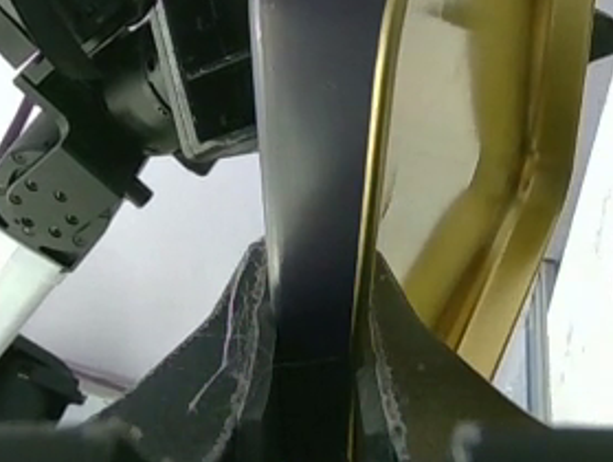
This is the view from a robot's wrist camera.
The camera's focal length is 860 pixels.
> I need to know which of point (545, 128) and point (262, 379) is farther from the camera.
point (545, 128)
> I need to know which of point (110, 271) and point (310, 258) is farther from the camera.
point (110, 271)
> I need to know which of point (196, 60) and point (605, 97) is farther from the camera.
point (605, 97)
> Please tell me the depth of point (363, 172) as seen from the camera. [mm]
93
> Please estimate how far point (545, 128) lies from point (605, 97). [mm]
368
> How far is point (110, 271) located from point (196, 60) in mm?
668
